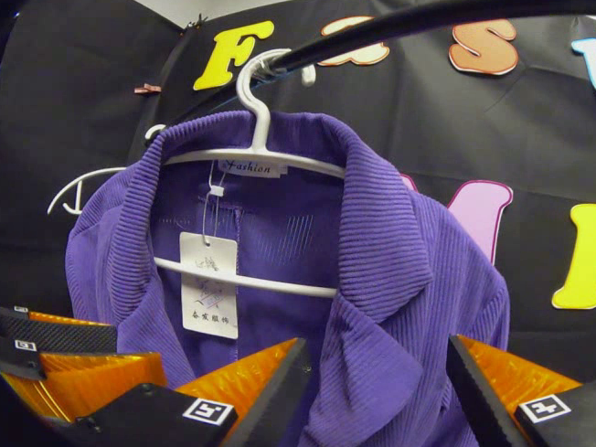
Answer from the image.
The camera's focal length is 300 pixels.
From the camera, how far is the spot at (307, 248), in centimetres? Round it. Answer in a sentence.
The z-distance from the camera to the spot at (307, 248) is 20 centimetres.
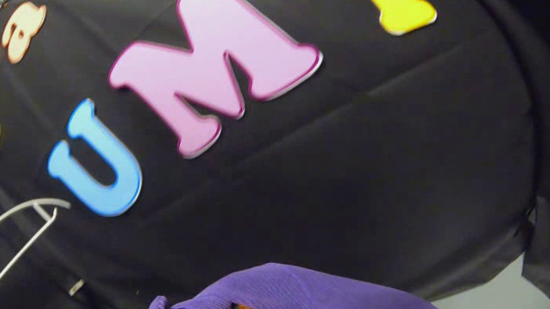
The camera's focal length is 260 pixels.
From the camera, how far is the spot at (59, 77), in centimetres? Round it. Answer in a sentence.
The z-distance from the camera to the spot at (59, 77) is 42 centimetres.
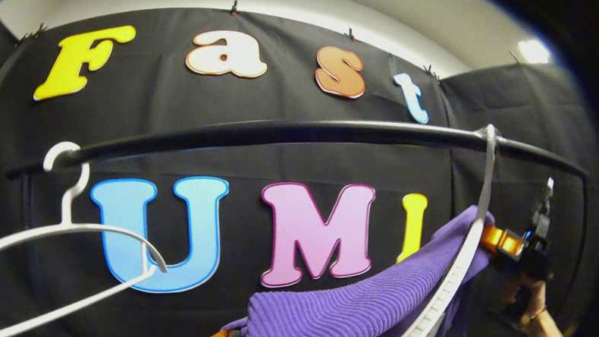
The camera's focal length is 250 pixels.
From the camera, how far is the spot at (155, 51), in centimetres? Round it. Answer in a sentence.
The z-distance from the camera to the spot at (155, 51) is 55 centimetres.
